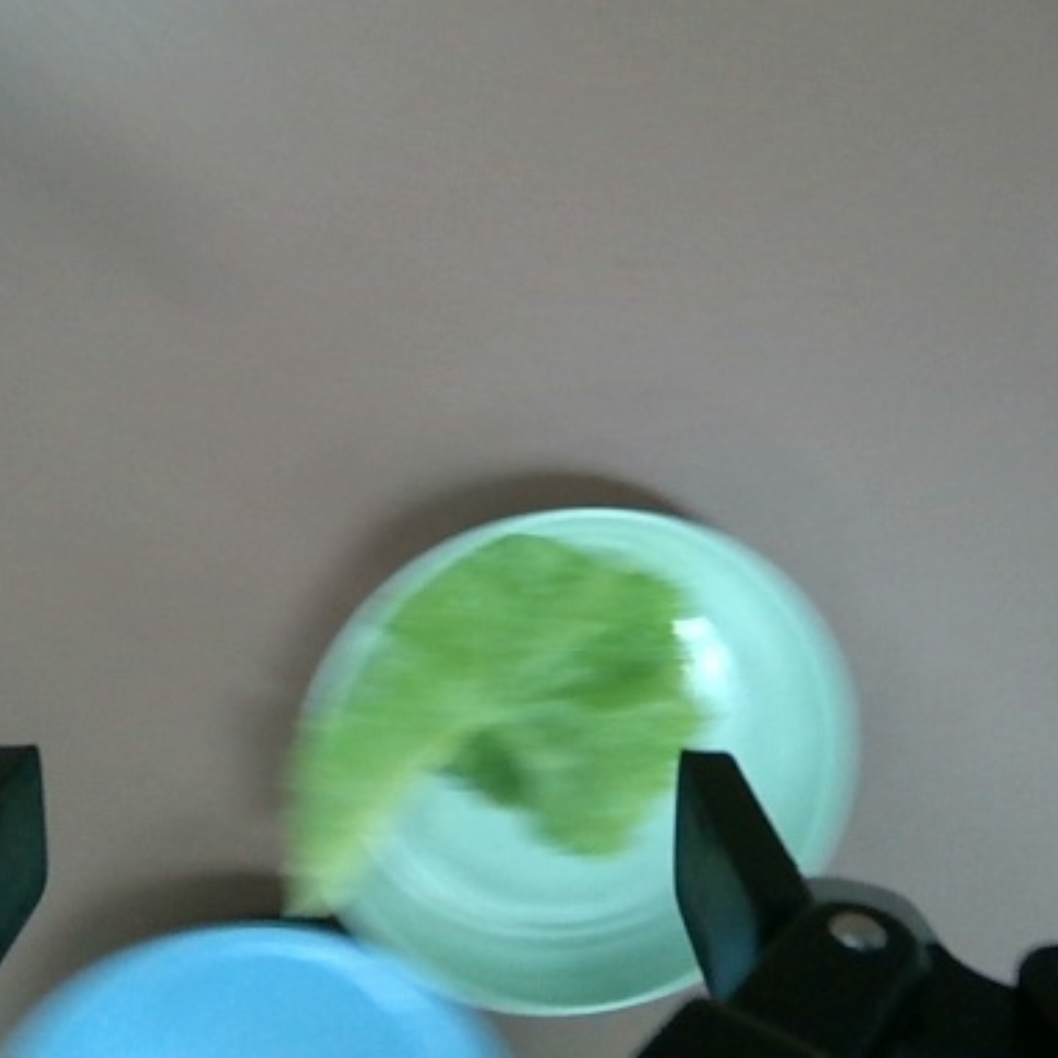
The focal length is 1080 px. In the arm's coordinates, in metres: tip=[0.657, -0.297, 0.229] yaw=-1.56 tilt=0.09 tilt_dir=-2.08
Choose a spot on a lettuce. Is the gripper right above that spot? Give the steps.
Lettuce: pixel (524, 682)
Spot straight below the gripper: (347, 492)
Gap right in the image ≈ 0.061 m
Gap up in the image ≈ -0.066 m
Image right, in the arm's axes = (cos(yaw), sin(yaw)) = (cos(-1.56), sin(-1.56)) = (0.011, -1.000)
Image up, in the arm's axes = (-sin(yaw), cos(yaw)) = (1.000, 0.011)
Move = gap right × image right + gap up × image up = 0.061 × (0.011, -1.000) + (-0.066) × (1.000, 0.011) = (-0.065, -0.062) m
Target = tip + move = (0.657, -0.297) + (-0.065, -0.062) = (0.592, -0.359) m
Length of the move = √((-0.065)² + (-0.062)²) = 0.090 m
Lined up (within 0.02 m)? 0.090 ≥ 0.02, so no
